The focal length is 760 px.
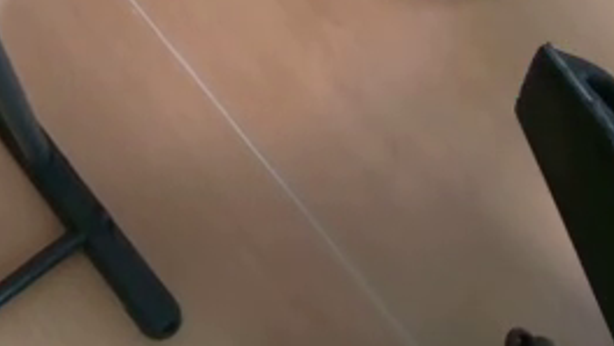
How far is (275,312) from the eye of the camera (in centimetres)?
75.5

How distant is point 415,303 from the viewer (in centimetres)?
78.5

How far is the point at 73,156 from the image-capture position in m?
0.75

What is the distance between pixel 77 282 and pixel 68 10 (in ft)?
0.96

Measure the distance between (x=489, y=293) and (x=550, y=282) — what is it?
6.5 cm

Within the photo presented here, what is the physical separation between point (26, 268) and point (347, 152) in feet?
1.13

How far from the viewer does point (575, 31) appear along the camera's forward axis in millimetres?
902

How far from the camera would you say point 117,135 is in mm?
766

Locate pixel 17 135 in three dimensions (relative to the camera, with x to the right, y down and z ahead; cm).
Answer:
(-24.2, -3.0, 60.7)

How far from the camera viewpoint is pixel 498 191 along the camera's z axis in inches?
32.76

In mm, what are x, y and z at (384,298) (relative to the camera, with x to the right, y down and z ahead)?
(72, 121, 780)

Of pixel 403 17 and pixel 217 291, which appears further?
pixel 403 17

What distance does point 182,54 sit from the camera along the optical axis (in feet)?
2.63

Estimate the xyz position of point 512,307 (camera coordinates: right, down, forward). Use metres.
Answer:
(0.198, 0.131, 0.803)

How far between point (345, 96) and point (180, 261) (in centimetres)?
24.9

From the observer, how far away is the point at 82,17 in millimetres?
792

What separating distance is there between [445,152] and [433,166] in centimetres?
2.1

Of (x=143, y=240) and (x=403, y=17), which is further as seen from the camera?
(x=403, y=17)

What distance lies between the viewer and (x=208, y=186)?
30.39 inches

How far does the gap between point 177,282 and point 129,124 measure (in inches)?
6.68
